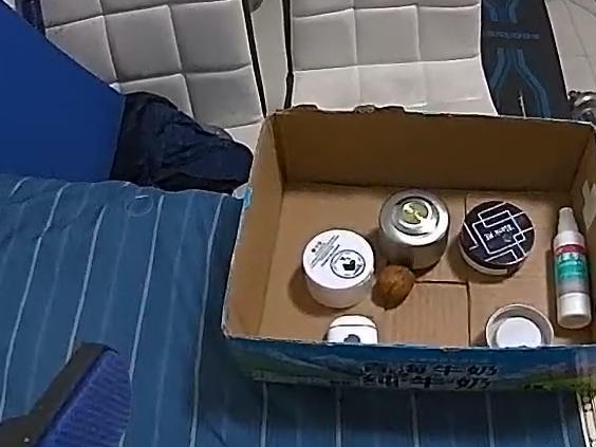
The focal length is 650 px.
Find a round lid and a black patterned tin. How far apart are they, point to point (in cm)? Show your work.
Round lid: pixel (518, 324), depth ≈ 55.2 cm
Black patterned tin: pixel (497, 235), depth ≈ 61.1 cm
Difference in the image plane ≈ 7.5 cm
Depth difference = 61.1 - 55.2 = 5.9 cm
Distance = √(difference in the image plane² + depth difference²) = √(7.5² + 5.9²) = 9.5 cm
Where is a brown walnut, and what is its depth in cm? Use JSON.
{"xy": [396, 287], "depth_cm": 59.3}
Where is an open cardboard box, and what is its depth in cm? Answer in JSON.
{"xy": [267, 248], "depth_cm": 60.9}
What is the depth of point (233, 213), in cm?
66.4
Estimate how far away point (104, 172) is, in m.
0.977
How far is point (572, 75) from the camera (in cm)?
190.0
